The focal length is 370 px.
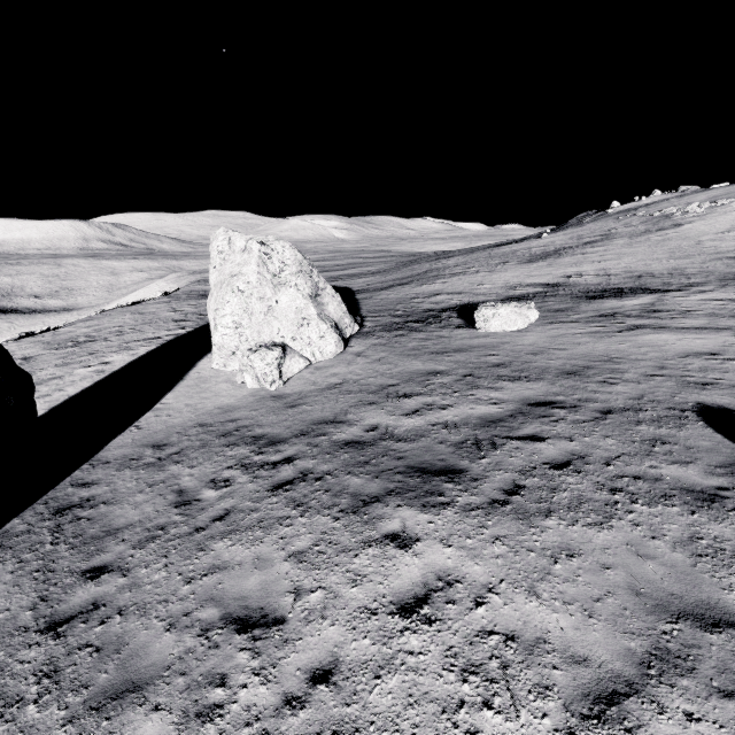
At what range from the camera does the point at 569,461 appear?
24.2 ft

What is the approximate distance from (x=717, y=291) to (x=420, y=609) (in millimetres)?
23267

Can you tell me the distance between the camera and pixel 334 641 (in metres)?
4.82

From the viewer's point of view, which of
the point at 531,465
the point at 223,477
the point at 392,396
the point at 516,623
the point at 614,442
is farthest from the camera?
the point at 392,396

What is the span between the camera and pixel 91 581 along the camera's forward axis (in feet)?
22.5

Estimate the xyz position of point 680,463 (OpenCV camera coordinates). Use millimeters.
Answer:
(5981, 1833, 7023)

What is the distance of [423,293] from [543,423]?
2157 centimetres

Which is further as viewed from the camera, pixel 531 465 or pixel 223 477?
pixel 223 477

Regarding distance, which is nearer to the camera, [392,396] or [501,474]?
[501,474]

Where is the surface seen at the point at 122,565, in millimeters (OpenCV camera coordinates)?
(-4733, 3824, 7094)

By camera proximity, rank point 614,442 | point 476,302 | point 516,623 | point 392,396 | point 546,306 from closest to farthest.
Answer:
point 516,623
point 614,442
point 392,396
point 546,306
point 476,302

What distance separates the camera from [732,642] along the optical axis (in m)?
4.13

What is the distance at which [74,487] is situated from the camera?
403 inches

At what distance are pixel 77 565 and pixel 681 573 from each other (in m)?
10.4

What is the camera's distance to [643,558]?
520 centimetres

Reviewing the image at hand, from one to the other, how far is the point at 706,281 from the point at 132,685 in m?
29.0

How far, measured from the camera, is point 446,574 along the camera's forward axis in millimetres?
5316

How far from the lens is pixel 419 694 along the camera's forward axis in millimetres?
4152

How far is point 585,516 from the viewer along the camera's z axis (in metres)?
6.01

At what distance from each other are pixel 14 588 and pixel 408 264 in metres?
59.5

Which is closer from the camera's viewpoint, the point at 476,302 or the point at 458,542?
the point at 458,542

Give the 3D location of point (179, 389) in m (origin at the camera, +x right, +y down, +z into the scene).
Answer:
(-8.26, 0.99, 16.17)

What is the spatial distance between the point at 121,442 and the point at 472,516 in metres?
11.9
